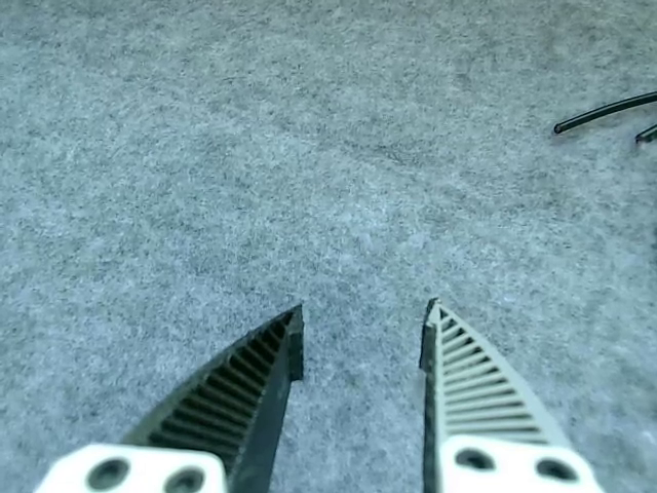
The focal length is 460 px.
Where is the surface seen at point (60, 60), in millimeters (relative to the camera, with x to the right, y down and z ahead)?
(-153, -108, 264)

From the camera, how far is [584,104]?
19.9 cm

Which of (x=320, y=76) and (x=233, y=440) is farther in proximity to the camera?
(x=320, y=76)

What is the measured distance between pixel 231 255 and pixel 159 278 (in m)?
0.031

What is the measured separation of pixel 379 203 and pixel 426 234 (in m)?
0.024

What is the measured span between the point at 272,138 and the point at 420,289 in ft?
0.327

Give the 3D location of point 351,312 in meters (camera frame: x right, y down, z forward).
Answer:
(0.008, 0.023, 0.170)

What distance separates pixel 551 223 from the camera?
176 millimetres

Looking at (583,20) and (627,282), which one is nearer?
(627,282)

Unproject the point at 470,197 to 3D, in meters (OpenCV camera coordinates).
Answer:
(0.057, -0.021, 0.186)

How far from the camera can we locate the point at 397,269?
17.5 cm

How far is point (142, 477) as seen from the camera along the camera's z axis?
0.070m

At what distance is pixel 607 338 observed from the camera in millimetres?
154

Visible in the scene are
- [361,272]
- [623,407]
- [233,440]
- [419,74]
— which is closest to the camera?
[233,440]

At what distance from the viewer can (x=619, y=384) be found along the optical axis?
0.147 metres

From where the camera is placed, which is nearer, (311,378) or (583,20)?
(311,378)

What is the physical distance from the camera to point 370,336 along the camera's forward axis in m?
0.165

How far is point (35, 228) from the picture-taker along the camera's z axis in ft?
0.687

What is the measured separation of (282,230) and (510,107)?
113 mm

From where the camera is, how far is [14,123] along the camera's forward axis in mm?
244

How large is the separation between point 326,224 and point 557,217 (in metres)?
0.089

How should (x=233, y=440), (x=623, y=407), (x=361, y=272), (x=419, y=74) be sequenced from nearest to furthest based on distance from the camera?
(x=233, y=440) → (x=623, y=407) → (x=361, y=272) → (x=419, y=74)

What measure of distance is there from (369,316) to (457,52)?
5.48 inches
